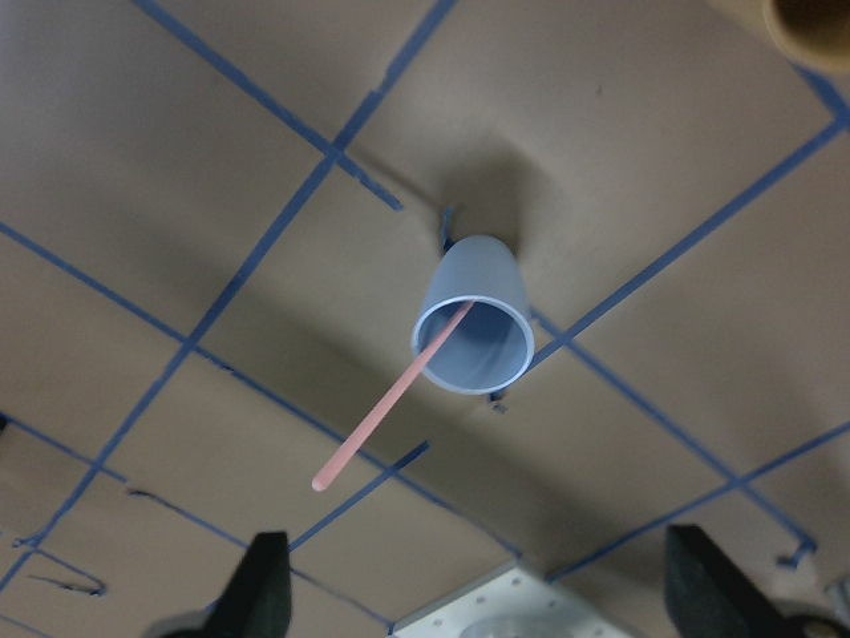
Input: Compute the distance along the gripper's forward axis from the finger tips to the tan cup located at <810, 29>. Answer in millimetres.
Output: 157 mm
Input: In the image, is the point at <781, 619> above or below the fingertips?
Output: Below
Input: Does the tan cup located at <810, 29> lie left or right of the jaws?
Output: Right
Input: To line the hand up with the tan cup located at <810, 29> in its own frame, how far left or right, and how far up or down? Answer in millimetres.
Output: 173 mm right and 181 mm up
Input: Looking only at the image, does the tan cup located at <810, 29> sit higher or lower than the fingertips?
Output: Higher
